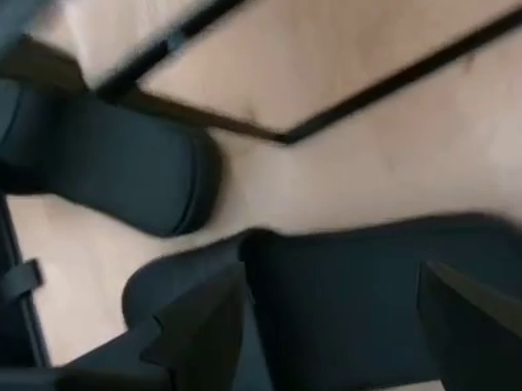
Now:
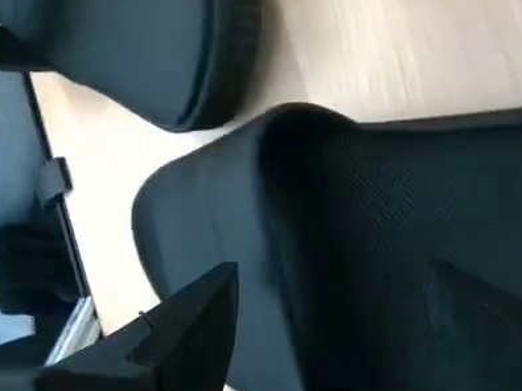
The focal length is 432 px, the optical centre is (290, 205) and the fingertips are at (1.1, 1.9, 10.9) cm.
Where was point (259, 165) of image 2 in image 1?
[240, 259]
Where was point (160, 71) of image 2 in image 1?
[156, 200]
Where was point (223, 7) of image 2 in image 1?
[203, 166]
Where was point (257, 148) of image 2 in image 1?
[238, 252]
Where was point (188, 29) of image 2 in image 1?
[179, 177]
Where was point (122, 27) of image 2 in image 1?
[125, 170]
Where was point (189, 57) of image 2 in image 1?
[179, 193]
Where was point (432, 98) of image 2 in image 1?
[334, 220]
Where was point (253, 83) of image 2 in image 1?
[215, 209]
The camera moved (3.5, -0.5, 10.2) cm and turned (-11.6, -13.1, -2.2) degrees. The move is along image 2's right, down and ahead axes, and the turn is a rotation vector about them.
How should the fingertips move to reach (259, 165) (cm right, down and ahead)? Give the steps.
Same point in image 1: (240, 259)
Lens distortion: small
Without the rotation = (240, 259) rotated by (11.6, 13.1, 2.2) degrees = (339, 171)
Shift in x = 339 − 259 = 80 px
Pixels from centre = 339 − 290 = 49 px
Depth = (focal length × move right − pixels from centre × move ahead) ÷ shift = (432 × 3.5 − 49 × 10.2) ÷ 80 = (1512 − 499.8) ÷ 80 = 1012.2 ÷ 80 = 12.7 cm
Right of the camera = (x − centre x) × depth ÷ focal length = (259 − 290) × 12.7 ÷ 432 = -0.9 cm
Down from the camera = (y − centre y) × depth ÷ focal length = (165 − 205) × 12.7 ÷ 432 = -1.2 cm
From the fingertips = (right, down, depth) − fingertips = (-0.9, -1.2, 12.7) − (1.1, 1.9, 10.9) = (-2.0, -3.1, 1.8) cm
If I closed now, would that point be between the fingertips? no
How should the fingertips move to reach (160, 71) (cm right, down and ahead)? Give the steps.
Same point in image 1: (156, 200)
Lens distortion: small
Without the rotation = (156, 200) rotated by (11.6, 13.1, 2.2) degrees = (259, 110)
Shift in x = 259 − 160 = 99 px
Pixels from centre = 259 − 290 = -31 px
Depth = (focal length × move right − pixels from centre × move ahead) ÷ shift = (432 × 3.5 − (-31) × 10.2) ÷ 99 = (1512 − (-316.2)) ÷ 99 = 1828.2 ÷ 99 = 18.5 cm
Right of the camera = (x − centre x) × depth ÷ focal length = (160 − 290) × 18.5 ÷ 432 = -5.6 cm
Down from the camera = (y − centre y) × depth ÷ focal length = (71 − 205) × 18.5 ÷ 432 = -5.7 cm
From the fingertips = (right, down, depth) − fingertips = (-5.6, -5.7, 18.5) − (1.1, 1.9, 10.9) = (-6.7, -7.6, 7.6) cm
If I closed now, would that point be between the fingertips? no
